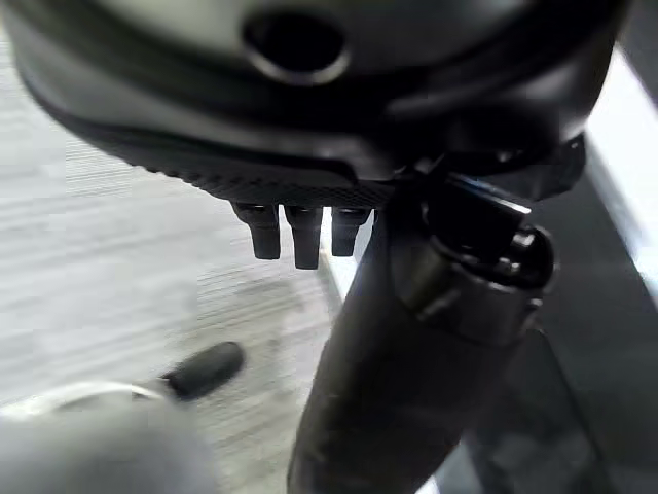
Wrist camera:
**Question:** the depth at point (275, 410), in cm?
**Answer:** About 55.3 centimeters.

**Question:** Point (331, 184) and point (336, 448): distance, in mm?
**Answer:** About 75 millimeters apart.

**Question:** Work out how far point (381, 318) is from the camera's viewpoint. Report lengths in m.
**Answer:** 0.069 meters or so.

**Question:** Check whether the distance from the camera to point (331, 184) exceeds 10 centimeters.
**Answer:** no

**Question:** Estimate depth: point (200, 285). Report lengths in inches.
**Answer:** Point (200, 285) sits about 22.5 inches away.

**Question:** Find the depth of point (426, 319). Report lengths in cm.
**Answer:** Maybe 6.3 centimeters.

